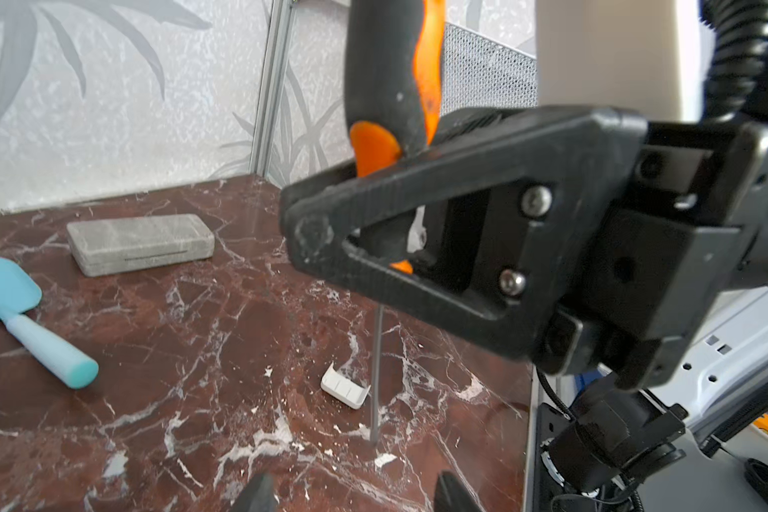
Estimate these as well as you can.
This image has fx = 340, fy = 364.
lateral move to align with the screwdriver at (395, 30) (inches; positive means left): -0.4
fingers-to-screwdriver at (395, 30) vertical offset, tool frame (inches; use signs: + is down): -4.1
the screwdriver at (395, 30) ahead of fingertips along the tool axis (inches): 1.2
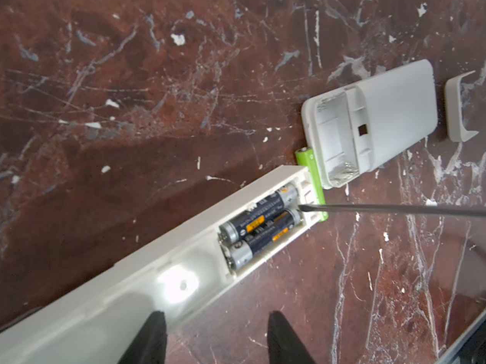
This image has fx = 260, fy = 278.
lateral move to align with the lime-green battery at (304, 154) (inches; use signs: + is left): -2.1
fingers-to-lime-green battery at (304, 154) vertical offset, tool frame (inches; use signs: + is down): -1.3
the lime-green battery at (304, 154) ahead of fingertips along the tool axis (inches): 3.1
